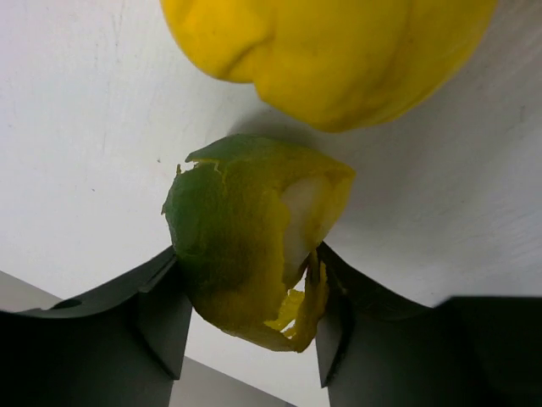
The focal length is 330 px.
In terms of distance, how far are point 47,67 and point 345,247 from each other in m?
0.16

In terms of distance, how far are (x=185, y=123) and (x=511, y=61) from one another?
0.381ft

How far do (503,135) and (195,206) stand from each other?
104mm

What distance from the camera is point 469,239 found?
0.485ft

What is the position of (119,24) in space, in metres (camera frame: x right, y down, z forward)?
(-0.052, -0.066, 0.119)

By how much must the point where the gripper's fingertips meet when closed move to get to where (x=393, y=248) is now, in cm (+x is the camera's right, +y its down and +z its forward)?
(7.0, 0.4, 1.6)

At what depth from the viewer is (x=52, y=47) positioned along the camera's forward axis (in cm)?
13.3

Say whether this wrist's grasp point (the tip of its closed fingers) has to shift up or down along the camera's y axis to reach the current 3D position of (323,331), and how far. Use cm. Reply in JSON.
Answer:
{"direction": "down", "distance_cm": 2.4}

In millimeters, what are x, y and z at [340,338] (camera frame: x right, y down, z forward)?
(19, 33, 83)

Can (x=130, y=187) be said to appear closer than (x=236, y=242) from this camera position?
No

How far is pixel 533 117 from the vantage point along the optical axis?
0.340 ft

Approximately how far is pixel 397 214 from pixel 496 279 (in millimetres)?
64

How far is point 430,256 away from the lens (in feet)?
0.53

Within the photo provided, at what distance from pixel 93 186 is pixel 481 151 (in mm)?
196

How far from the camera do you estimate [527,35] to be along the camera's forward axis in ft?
0.29

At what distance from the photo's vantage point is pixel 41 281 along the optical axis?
1.158 feet

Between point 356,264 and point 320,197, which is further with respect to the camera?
point 356,264

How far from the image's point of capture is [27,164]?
199 millimetres

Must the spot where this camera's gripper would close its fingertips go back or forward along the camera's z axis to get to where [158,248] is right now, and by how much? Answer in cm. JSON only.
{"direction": "forward", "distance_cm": 8.1}

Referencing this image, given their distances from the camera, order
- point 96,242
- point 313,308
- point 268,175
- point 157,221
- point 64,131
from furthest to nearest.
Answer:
1. point 96,242
2. point 157,221
3. point 64,131
4. point 313,308
5. point 268,175

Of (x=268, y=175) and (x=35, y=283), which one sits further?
(x=35, y=283)

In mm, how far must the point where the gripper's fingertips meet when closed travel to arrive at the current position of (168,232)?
83

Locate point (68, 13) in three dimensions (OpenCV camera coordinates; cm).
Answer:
(-7.3, -7.1, 12.1)

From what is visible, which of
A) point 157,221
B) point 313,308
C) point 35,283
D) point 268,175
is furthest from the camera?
point 35,283

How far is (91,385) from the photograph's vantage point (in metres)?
0.07

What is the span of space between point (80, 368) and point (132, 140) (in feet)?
0.40

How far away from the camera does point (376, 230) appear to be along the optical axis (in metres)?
0.16
